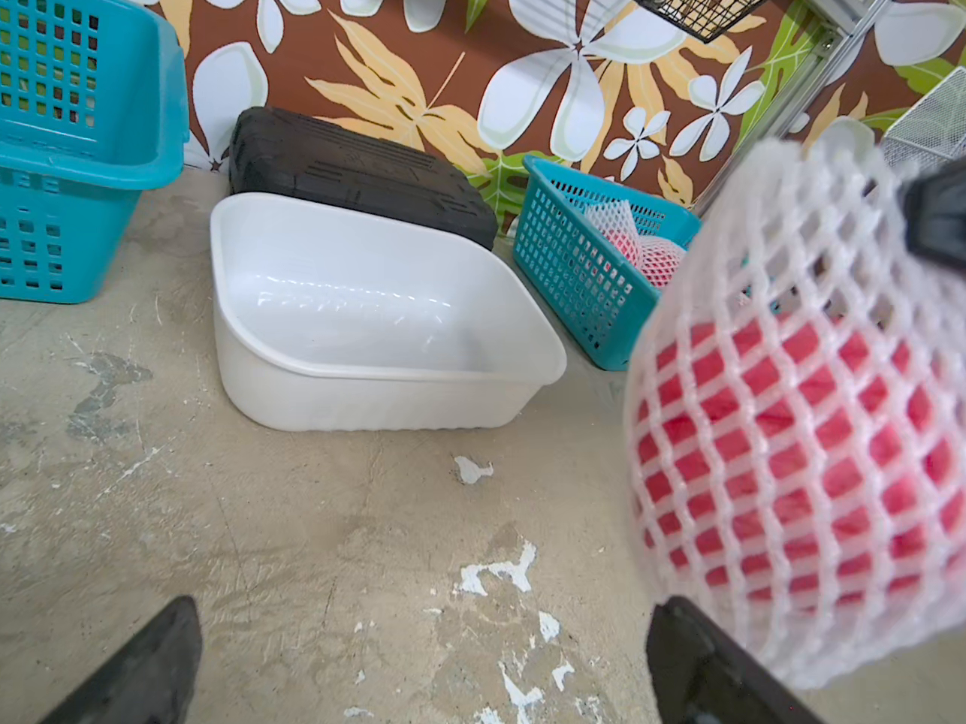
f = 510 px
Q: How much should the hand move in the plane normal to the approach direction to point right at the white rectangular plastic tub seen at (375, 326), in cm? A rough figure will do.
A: left 4 centimeters, then down 9 centimeters
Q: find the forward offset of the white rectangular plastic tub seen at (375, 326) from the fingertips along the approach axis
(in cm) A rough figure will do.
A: about 31 centimeters
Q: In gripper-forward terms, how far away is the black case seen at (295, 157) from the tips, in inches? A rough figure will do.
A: about 14 inches
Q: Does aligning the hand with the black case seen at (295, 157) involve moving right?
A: nope
